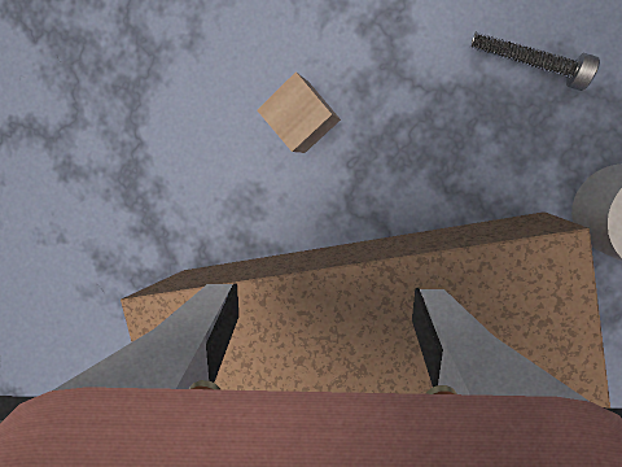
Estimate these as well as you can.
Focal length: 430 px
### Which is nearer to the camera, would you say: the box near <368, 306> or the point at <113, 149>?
the box near <368, 306>

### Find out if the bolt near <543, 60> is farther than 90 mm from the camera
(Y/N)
Y

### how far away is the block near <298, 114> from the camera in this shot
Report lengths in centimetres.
approximately 20.7 cm

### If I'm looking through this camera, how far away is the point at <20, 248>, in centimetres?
approximately 28.8 cm

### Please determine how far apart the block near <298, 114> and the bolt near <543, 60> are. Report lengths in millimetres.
approximately 116 mm

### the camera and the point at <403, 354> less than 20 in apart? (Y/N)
Y

